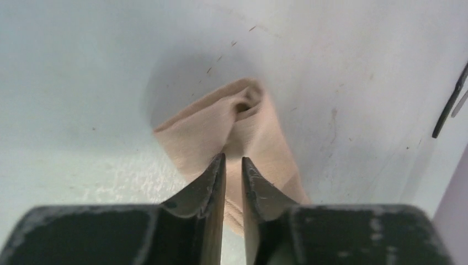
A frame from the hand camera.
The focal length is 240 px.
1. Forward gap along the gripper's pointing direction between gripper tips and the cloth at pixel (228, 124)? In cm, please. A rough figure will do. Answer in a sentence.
The fingertips would draw level with the cloth at pixel (228, 124) after a forward move of 2 centimetres.
